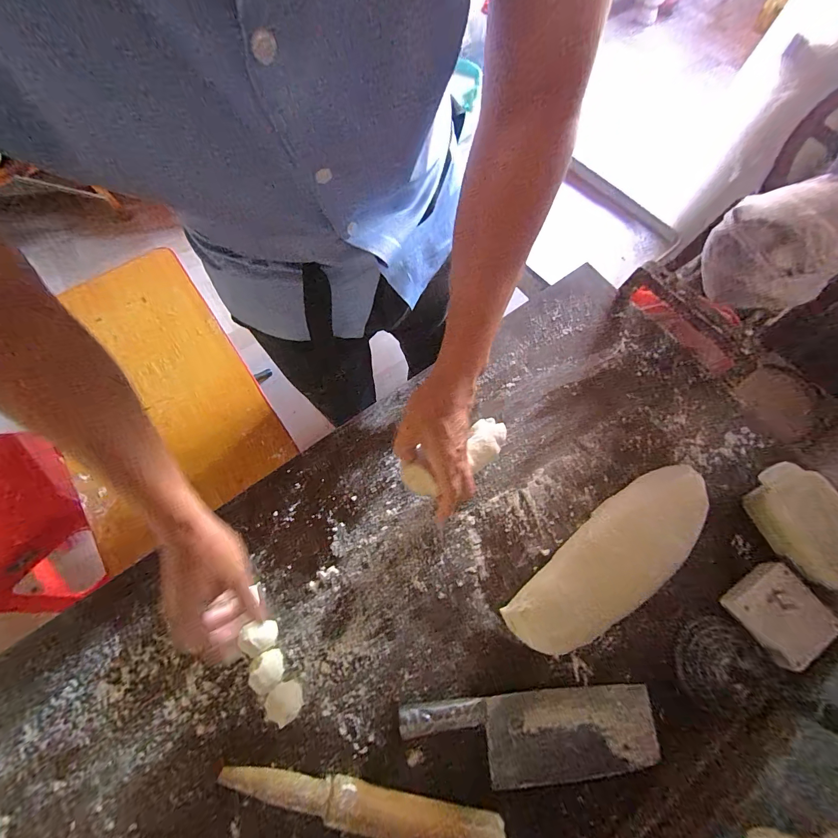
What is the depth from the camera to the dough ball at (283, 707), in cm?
43.1
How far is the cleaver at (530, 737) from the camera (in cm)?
41.2
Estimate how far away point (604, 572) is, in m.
0.415
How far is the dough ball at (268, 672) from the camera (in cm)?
44.3
